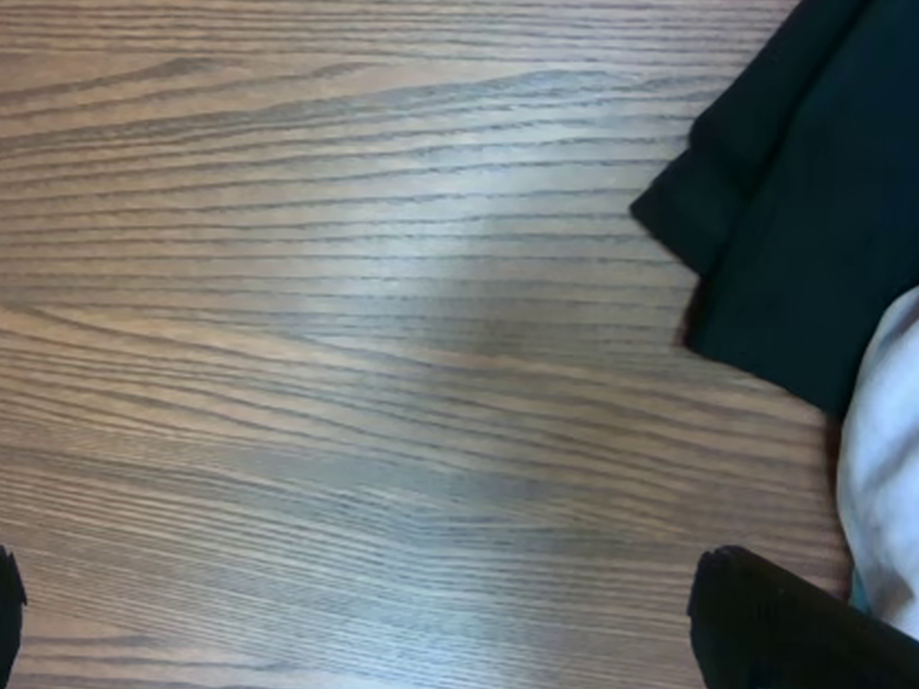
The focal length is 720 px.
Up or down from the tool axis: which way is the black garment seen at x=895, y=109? Up
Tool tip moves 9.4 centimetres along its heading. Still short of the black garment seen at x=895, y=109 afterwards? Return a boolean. True
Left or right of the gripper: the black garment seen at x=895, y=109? right
